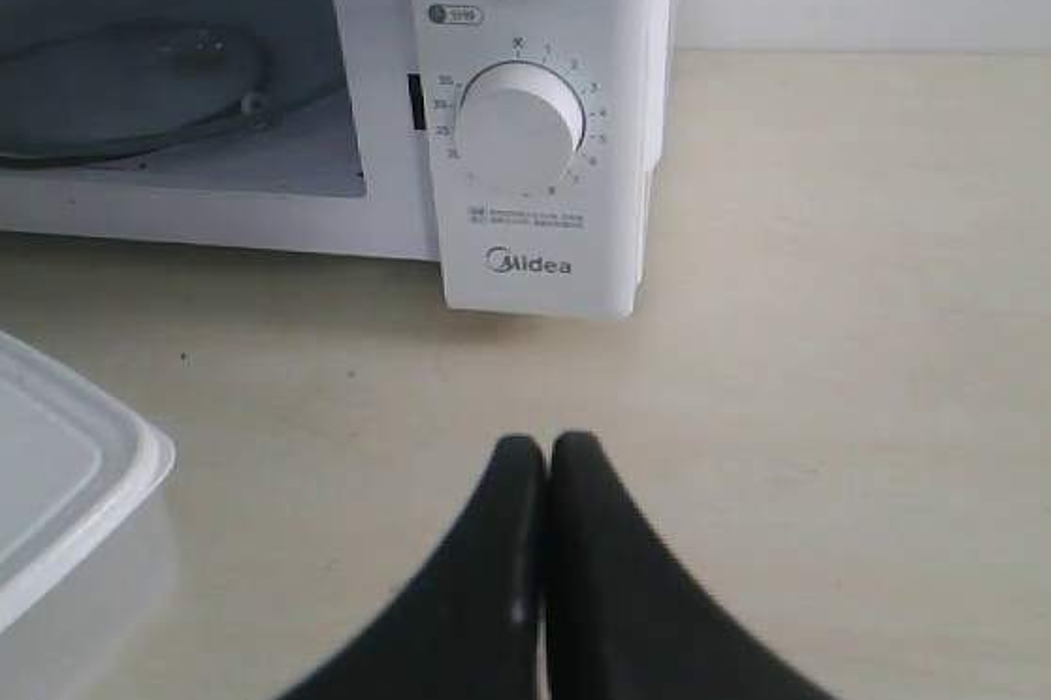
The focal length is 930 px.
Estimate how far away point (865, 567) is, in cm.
30.9
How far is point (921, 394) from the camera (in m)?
0.373
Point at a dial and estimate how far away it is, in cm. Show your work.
Location: (522, 123)
Edge pixels: (518, 63), (518, 194)
Apparent size = 194 - 63 = 131 px
Physical size ~ 4.8 cm
Distance = focal length * physical size / apparent size = 930 * 4.8 / 131 = 34.1 cm
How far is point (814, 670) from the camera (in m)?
0.281
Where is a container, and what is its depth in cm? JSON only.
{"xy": [31, 499], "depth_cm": 27.6}
